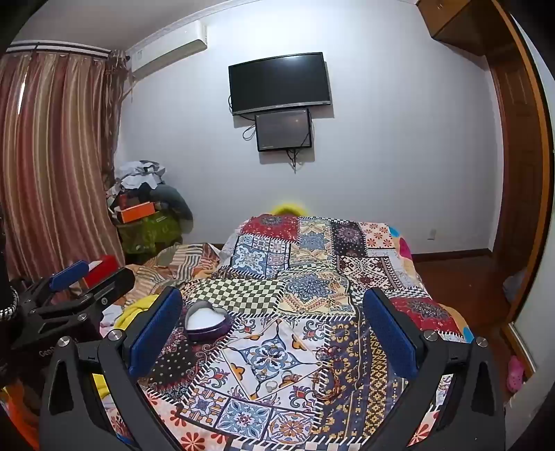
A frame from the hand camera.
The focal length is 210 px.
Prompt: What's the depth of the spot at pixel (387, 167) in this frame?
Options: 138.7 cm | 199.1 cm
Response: 138.7 cm

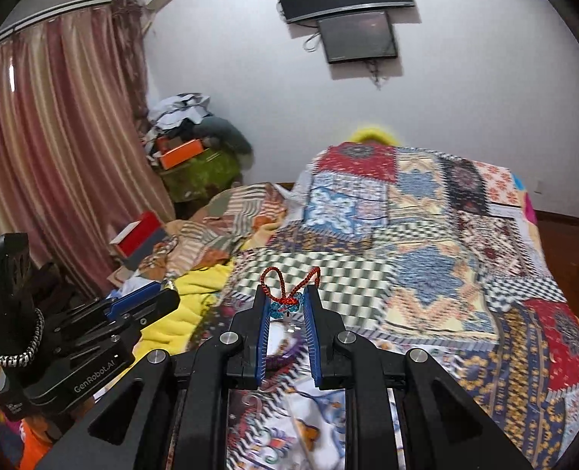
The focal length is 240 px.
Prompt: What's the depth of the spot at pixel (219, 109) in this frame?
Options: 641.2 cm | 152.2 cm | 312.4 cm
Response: 152.2 cm

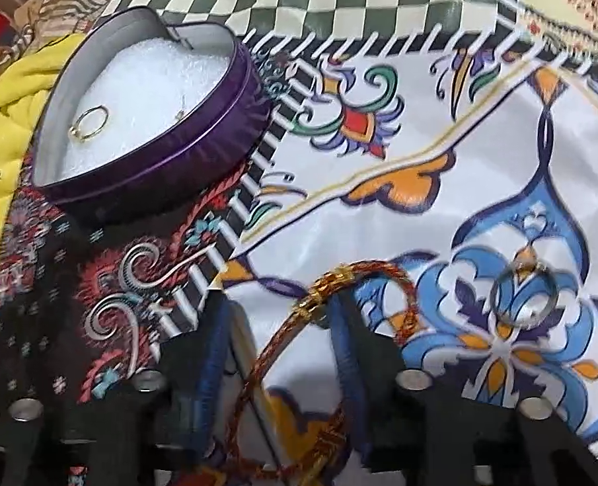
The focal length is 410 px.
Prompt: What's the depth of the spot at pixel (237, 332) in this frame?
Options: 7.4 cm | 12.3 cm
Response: 12.3 cm

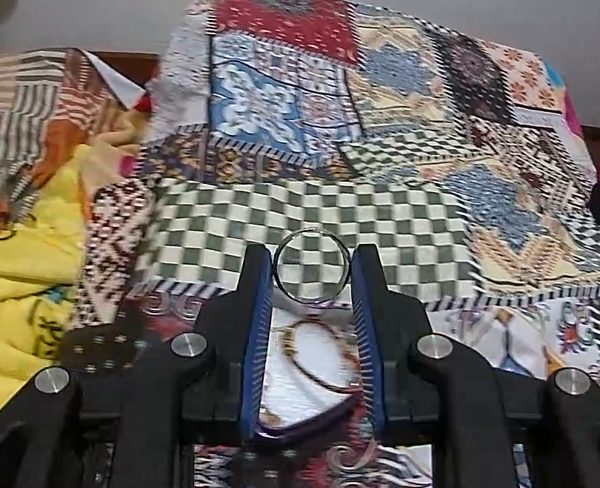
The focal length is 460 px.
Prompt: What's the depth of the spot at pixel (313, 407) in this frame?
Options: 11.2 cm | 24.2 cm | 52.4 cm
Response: 24.2 cm

